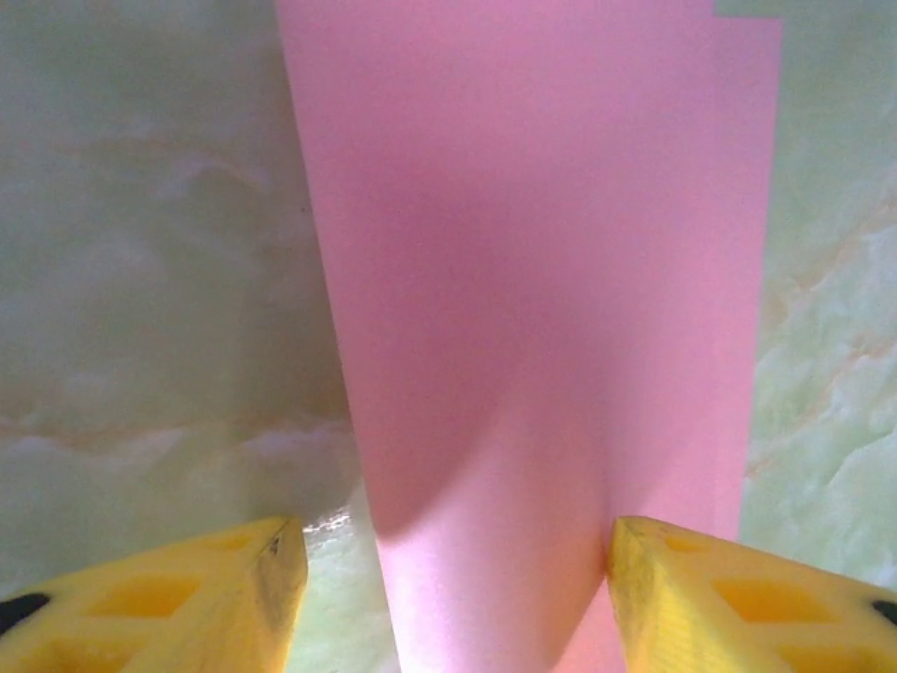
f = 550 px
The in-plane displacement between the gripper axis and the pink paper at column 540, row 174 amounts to 1.4 centimeters to the right and 5.1 centimeters up.
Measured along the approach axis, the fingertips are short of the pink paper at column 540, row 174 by 2.5 centimeters.
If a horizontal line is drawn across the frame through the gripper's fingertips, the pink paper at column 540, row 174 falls above it.
